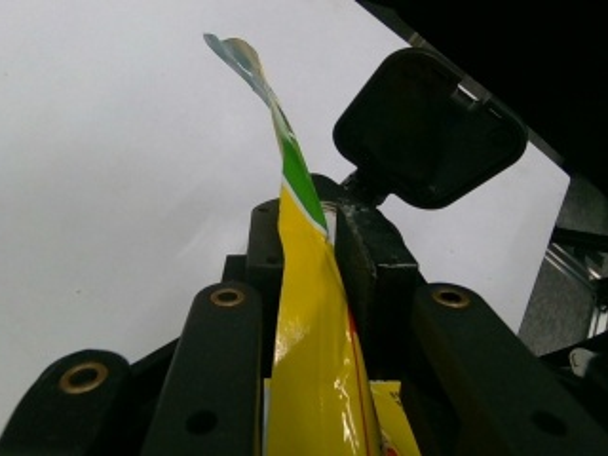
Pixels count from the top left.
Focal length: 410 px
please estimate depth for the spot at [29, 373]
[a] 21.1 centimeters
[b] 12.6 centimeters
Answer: a
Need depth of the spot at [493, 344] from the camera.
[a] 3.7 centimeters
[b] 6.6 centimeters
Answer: b
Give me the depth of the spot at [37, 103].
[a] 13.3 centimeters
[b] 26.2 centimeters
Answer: b
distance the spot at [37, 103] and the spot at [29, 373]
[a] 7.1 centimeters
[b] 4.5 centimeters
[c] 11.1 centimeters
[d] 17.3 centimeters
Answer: d
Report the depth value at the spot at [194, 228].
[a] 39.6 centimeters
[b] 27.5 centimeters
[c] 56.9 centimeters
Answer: b
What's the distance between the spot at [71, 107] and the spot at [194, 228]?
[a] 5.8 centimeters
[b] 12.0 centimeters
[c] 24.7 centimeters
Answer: b
